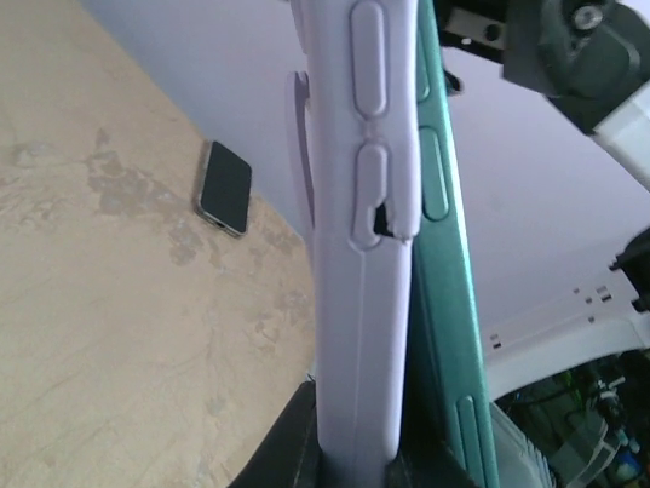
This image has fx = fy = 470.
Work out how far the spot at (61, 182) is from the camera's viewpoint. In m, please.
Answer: Close to 0.442 meters.
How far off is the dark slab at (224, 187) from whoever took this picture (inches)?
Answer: Approximately 24.4 inches.
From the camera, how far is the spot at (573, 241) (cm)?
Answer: The depth is 72.0 centimeters.
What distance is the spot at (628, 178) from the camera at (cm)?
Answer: I'd say 65.7 centimeters.
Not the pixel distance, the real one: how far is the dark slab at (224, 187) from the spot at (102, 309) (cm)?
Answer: About 25.8 centimeters, straight-line.
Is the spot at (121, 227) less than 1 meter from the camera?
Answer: yes
